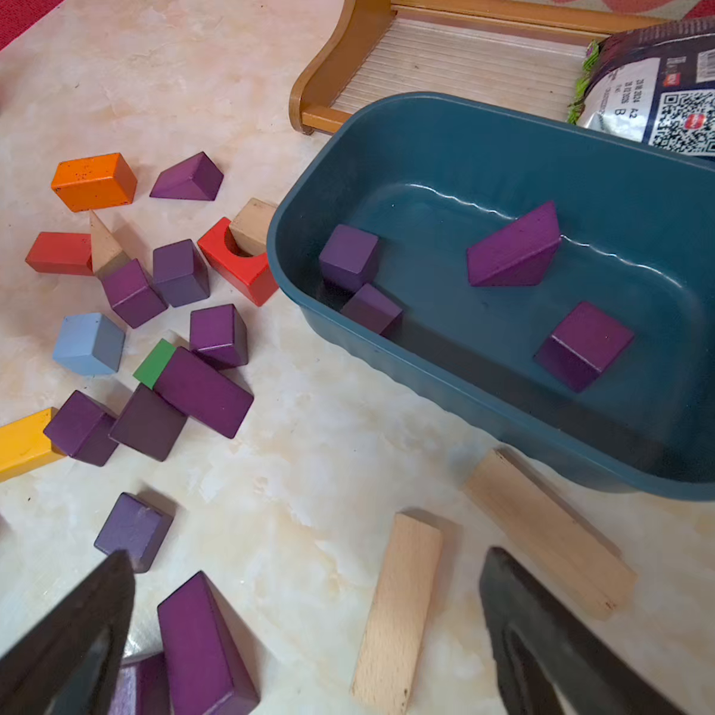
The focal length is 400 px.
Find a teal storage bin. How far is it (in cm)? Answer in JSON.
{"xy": [703, 257], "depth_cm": 22.2}
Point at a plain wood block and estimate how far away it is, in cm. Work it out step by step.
Pixel: (544, 529)
Edges: (530, 557), (571, 514)
Span in the image = √((571 - 530)² + (557 - 514)²) = 59 px
Physical span ≈ 2.8 cm
Depth = focal length · physical span / span in the image = 400 · 2.8 / 59 = 19.0 cm
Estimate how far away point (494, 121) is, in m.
0.243
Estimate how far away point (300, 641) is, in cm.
20.0
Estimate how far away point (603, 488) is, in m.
0.189
